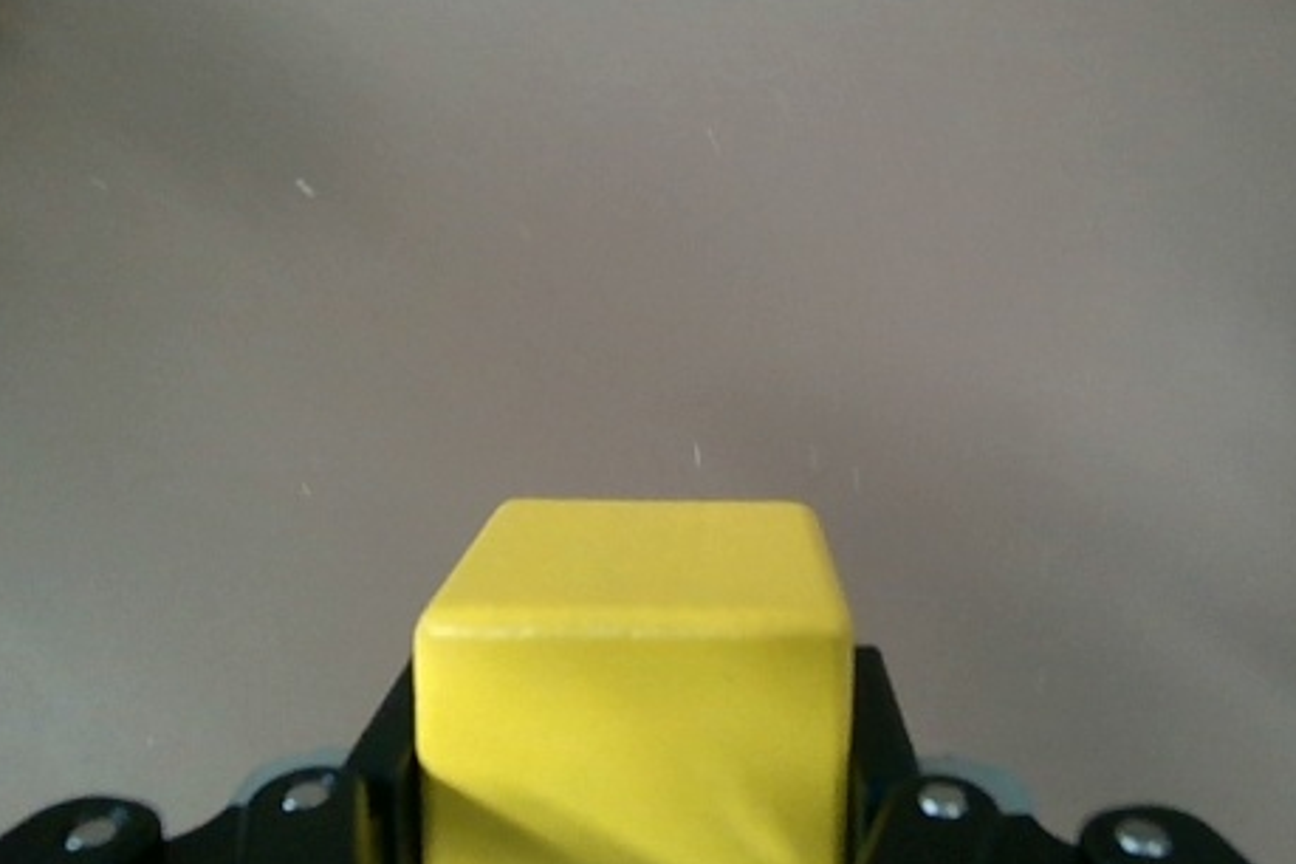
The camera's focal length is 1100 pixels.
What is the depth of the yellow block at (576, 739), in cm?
12.7
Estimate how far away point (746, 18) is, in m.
0.473
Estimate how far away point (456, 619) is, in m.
0.125
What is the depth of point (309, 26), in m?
0.493
